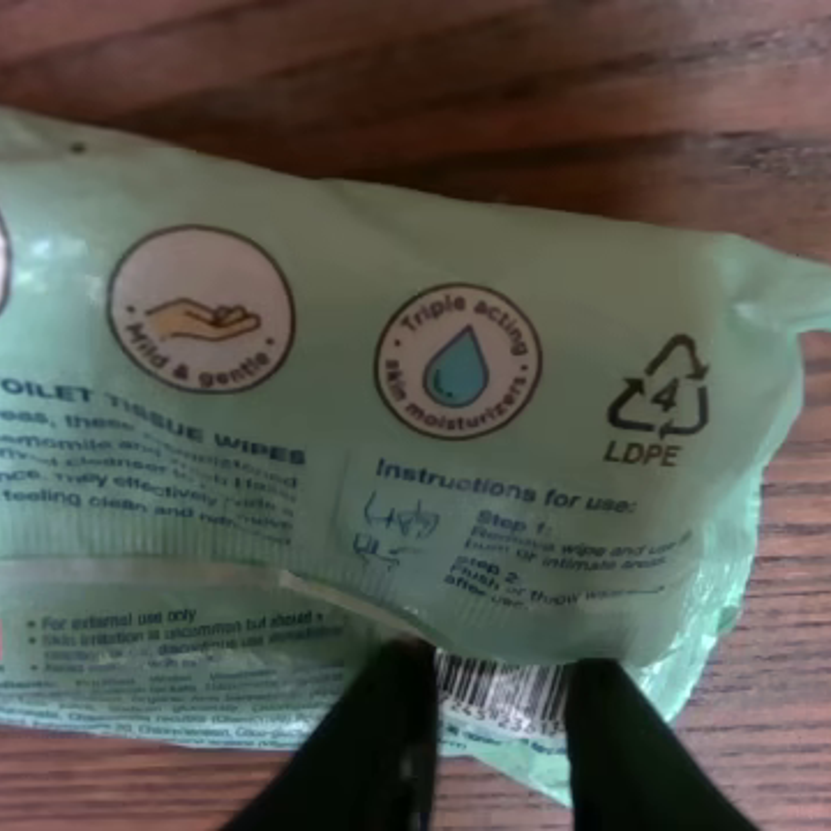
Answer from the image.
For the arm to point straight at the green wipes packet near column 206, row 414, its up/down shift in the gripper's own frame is 3.8 cm up.
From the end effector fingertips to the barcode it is 0.4 cm.
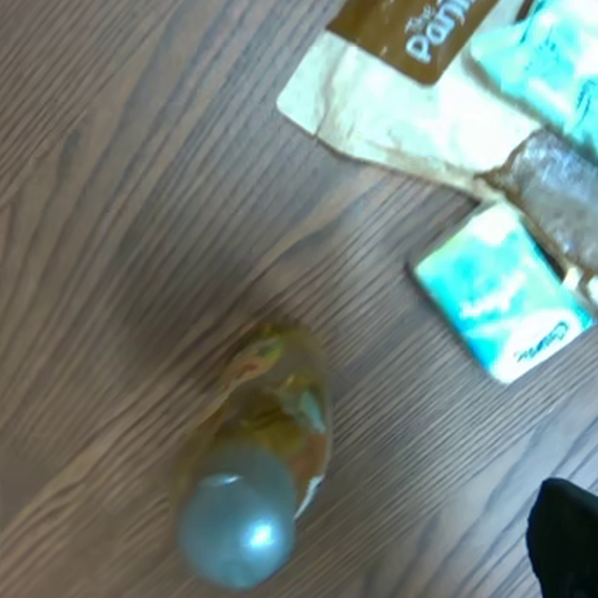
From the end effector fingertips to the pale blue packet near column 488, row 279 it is 19.8 cm.
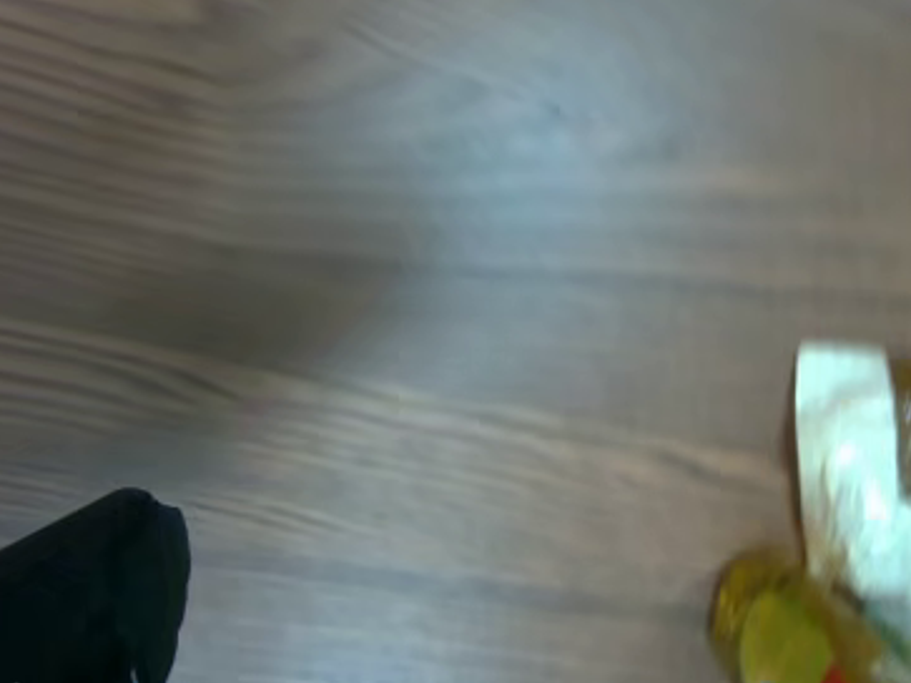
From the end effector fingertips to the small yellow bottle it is 26.5 cm.
